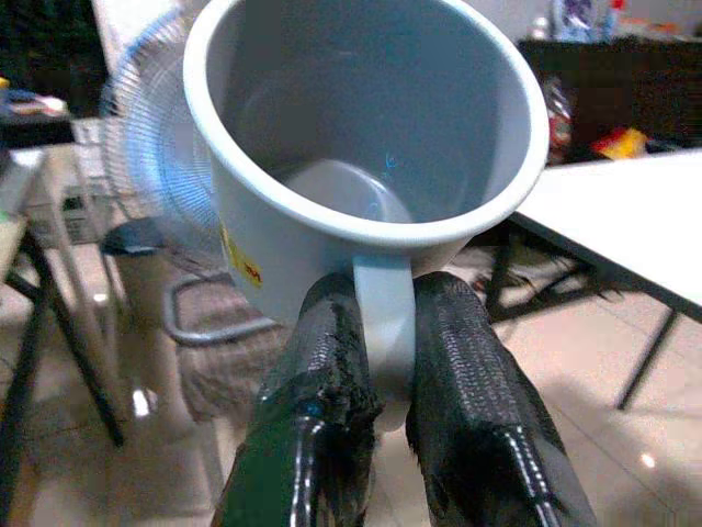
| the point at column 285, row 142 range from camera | 149 mm. |
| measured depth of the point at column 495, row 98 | 112 mm. |
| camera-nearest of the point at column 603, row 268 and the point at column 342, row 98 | The point at column 342, row 98. |
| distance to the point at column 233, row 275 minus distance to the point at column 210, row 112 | 52 mm. |
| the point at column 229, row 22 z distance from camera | 96 mm. |
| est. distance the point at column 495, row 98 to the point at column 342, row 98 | 51 mm. |
